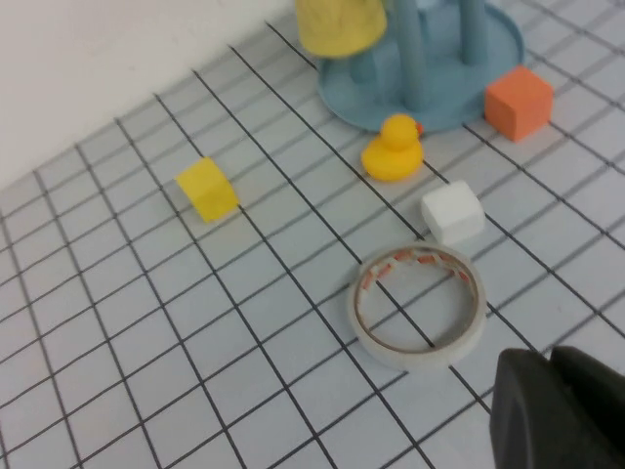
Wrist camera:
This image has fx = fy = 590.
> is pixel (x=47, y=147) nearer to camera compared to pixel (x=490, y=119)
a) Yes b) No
b
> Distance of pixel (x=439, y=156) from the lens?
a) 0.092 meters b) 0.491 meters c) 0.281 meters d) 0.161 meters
b
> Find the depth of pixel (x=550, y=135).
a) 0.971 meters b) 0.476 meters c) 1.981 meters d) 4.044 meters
b
